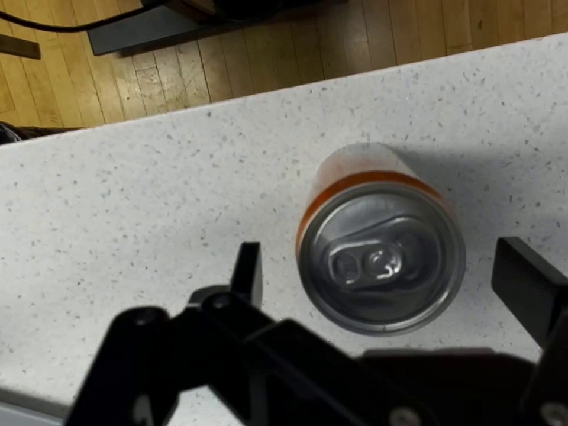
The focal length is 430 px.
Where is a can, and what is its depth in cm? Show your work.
Pixel: (380, 252)
Edges: (315, 305), (431, 186)
Apparent size = √((431 - 315)² + (305 - 186)²) = 166 px
Actual size ≈ 5.5 cm
Distance from the camera = focal length · actual size / apparent size = 430 · 5.5 / 166 = 14.2 cm
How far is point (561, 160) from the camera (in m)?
0.225
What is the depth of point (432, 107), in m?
0.224
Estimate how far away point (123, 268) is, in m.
0.264
